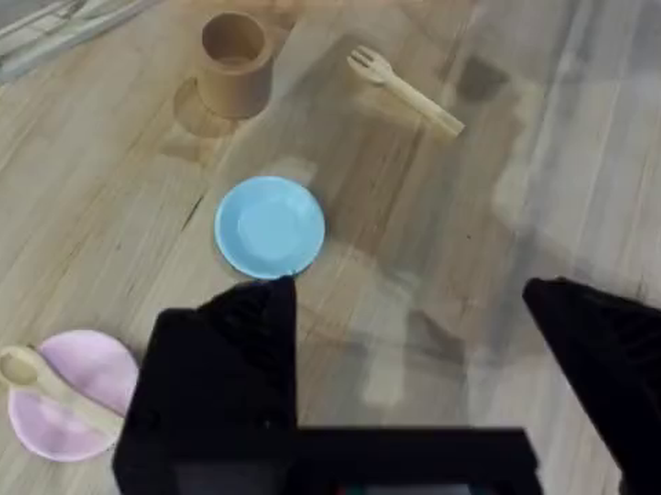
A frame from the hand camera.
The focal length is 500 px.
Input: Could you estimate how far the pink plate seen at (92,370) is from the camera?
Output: Maybe 31.2 cm.
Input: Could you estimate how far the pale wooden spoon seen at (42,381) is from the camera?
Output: Maybe 29.5 cm.
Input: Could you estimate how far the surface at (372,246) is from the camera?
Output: Maybe 38.0 cm.
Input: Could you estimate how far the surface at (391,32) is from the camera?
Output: Maybe 44.6 cm.
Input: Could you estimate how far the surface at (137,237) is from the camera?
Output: Maybe 35.1 cm.
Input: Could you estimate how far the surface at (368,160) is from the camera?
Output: Maybe 40.3 cm.
